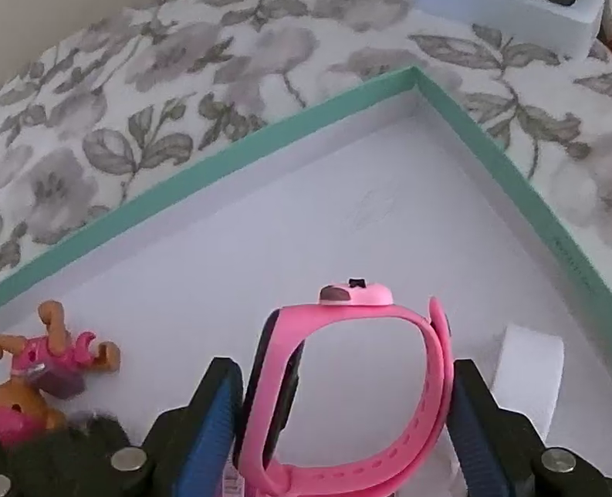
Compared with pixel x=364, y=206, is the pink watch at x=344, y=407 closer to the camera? Yes
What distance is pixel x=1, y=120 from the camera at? Approx. 34.9 cm
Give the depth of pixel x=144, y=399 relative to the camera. Approx. 19.1 cm
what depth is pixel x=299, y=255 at Approx. 20.5 cm
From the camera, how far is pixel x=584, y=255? Approx. 14.3 cm
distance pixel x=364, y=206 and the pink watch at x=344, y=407 Approx. 8.8 cm
